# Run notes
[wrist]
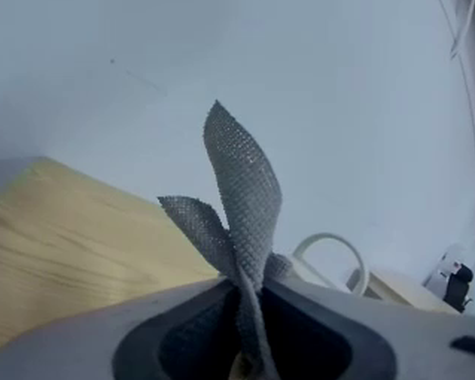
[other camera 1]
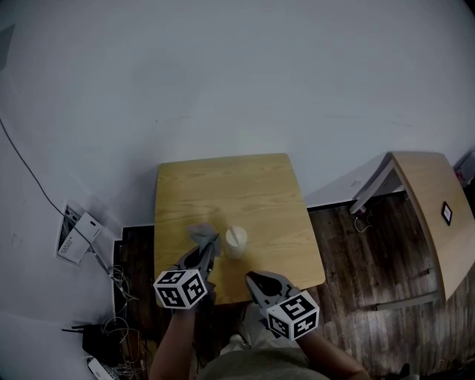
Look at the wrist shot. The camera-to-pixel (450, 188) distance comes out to 1.388 m.
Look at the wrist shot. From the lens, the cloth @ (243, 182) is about 0.101 m away.
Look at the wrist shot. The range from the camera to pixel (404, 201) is 1.048 m.
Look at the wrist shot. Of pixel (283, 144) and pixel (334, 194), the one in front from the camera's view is pixel (283, 144).
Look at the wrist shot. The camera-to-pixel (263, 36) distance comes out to 0.458 m.
